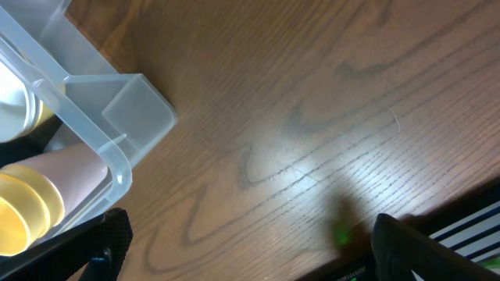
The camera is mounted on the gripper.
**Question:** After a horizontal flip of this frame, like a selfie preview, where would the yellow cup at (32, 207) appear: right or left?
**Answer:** right

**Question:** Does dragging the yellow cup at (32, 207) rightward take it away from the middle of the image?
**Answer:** no

